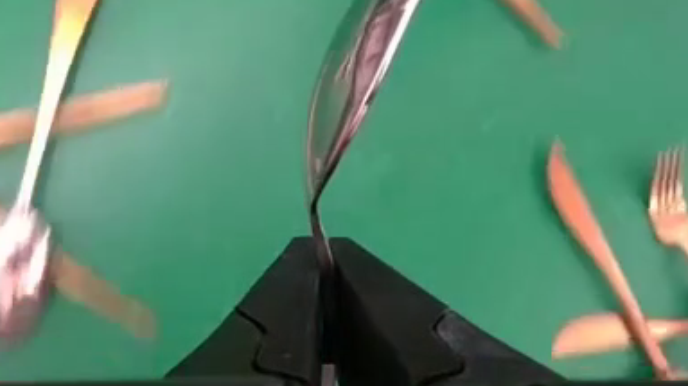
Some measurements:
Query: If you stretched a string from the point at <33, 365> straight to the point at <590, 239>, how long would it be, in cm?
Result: ~27.6 centimetres.
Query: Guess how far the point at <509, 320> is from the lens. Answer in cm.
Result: ~30.5 centimetres.
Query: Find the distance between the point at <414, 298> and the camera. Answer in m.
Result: ~0.082 metres.
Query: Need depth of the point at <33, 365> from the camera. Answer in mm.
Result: ~224 millimetres.
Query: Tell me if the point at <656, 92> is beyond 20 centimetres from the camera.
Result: Yes.
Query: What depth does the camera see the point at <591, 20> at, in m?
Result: ~0.342 metres.
